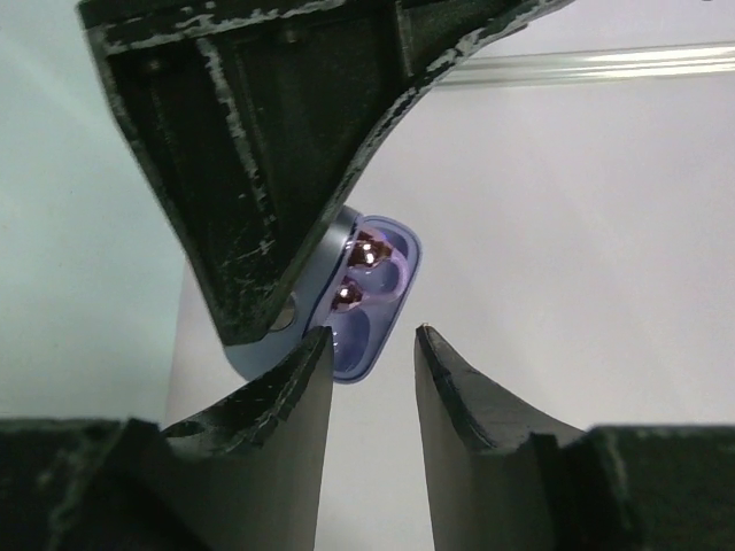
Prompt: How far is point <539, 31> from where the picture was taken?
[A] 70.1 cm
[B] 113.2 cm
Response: [A] 70.1 cm

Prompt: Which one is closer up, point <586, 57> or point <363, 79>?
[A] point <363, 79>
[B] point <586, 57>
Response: [A] point <363, 79>

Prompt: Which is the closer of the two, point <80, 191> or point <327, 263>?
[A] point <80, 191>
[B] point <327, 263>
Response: [B] point <327, 263>

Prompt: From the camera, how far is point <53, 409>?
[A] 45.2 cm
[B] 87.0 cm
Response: [A] 45.2 cm

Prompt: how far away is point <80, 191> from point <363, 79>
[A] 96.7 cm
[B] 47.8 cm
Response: [B] 47.8 cm

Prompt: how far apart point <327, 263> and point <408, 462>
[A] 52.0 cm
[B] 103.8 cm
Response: [A] 52.0 cm

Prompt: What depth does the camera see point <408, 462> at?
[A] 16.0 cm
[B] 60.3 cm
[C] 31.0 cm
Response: [B] 60.3 cm

